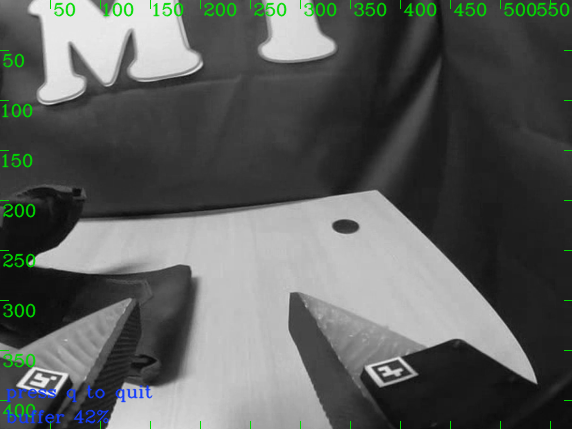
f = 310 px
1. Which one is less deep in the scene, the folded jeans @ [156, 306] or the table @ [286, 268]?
The folded jeans
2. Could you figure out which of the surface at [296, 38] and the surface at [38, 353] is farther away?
The surface at [296, 38]
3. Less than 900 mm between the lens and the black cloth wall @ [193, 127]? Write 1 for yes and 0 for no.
1
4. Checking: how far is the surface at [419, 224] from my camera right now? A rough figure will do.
875 mm
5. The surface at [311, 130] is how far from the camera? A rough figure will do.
678 mm
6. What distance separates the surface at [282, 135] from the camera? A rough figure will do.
667 mm
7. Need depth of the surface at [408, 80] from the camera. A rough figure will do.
669 mm
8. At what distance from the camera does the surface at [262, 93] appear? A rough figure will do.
598 mm
